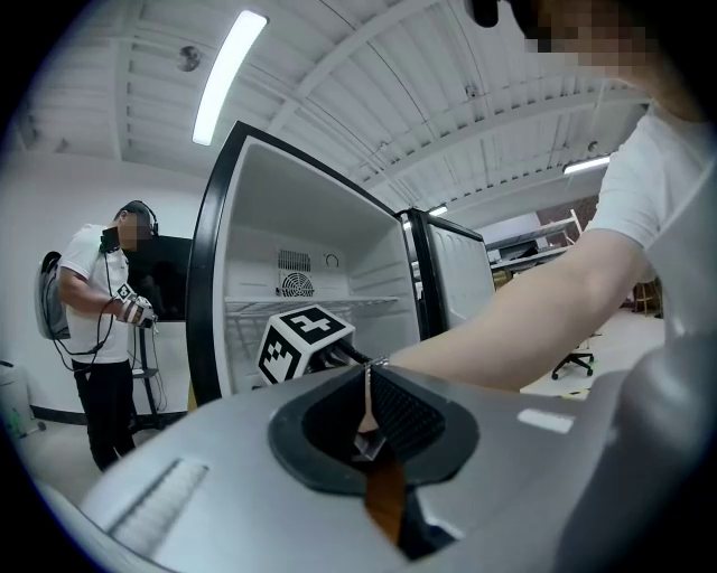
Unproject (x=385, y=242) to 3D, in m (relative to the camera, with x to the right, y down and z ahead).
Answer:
(0.062, -0.106, 0.443)

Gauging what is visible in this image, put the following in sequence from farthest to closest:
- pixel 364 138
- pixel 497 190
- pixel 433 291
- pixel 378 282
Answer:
pixel 497 190
pixel 364 138
pixel 378 282
pixel 433 291

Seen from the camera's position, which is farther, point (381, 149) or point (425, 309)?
point (381, 149)

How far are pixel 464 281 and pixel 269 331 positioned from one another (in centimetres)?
47.7

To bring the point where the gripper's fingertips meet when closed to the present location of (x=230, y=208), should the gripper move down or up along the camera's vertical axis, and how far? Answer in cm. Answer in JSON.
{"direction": "up", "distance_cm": 12.5}

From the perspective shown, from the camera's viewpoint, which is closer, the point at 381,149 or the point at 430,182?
the point at 381,149

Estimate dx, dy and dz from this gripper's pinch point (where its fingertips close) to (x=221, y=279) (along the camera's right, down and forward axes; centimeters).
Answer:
(-12.7, -5.6, 1.0)

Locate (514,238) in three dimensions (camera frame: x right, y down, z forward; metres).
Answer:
(2.874, -0.819, 2.526)

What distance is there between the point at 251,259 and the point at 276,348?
0.264 metres

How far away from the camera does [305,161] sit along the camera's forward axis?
21.6cm

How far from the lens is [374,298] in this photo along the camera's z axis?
339 mm

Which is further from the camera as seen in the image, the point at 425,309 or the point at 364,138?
the point at 364,138

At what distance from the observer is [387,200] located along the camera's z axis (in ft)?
9.152

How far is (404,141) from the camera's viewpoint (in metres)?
1.711

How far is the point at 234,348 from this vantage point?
0.263 meters

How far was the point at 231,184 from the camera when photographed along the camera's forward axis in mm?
134

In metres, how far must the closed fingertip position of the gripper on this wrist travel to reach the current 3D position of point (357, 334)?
0.388

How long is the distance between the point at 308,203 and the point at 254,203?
0.100 m

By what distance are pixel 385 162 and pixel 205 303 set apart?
260.4cm

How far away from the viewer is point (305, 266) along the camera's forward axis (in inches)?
16.78

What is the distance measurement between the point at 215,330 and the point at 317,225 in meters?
0.322

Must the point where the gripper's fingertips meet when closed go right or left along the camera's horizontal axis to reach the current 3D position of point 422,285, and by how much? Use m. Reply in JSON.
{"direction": "right", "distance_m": 0.132}

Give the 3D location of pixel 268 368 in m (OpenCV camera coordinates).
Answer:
(-0.092, 0.085, 0.143)

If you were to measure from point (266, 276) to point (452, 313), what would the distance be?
16.80 inches

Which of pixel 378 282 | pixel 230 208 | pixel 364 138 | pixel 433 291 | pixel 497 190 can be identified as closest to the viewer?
pixel 230 208

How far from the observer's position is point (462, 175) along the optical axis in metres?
2.260

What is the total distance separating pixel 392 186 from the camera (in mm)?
2419
